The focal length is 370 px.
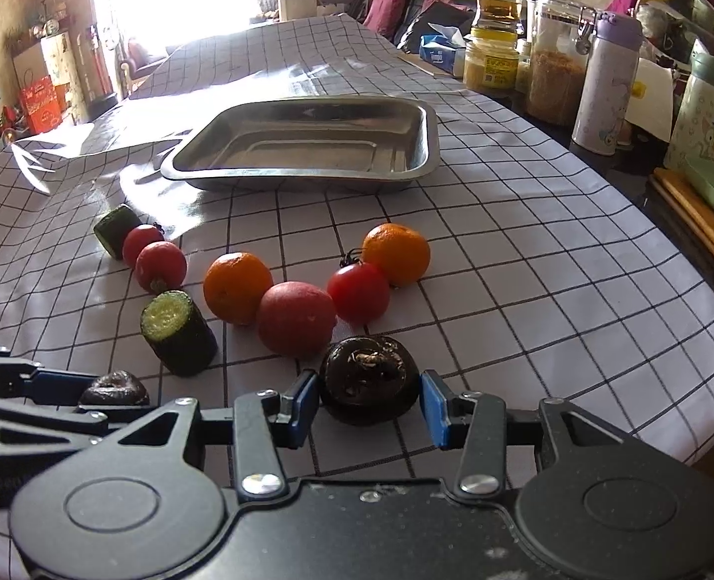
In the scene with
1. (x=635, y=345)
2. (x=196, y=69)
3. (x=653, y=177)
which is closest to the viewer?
(x=635, y=345)

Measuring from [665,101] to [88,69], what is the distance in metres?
4.641

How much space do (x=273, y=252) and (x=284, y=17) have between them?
160.74 inches

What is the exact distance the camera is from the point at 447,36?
605 millimetres

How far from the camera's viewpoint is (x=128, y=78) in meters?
3.128

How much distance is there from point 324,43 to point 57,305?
0.795 m

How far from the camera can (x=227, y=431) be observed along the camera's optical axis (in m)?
0.086

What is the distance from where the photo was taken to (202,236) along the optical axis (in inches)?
10.69

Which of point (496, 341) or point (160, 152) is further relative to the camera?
point (160, 152)

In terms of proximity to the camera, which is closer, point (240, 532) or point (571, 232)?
point (240, 532)

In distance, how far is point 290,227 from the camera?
273mm

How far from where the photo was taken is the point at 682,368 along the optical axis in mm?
166

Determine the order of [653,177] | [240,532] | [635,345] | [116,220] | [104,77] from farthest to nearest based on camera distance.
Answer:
[104,77] > [653,177] > [116,220] > [635,345] > [240,532]

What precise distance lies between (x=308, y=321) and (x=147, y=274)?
0.117 metres

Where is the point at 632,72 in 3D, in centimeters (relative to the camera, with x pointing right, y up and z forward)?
(31.7, 25.4, 28.6)

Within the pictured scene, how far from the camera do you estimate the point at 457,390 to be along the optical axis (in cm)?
17.7

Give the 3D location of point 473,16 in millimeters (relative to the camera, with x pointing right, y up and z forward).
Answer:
(323, 783, 810)

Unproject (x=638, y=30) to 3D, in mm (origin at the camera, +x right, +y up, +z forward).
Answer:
(315, 296, 247)

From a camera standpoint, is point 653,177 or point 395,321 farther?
point 653,177

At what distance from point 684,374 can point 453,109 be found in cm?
41.7

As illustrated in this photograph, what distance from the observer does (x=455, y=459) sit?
15.2 cm

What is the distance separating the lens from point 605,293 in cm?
21.4

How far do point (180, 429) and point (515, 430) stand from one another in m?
0.080
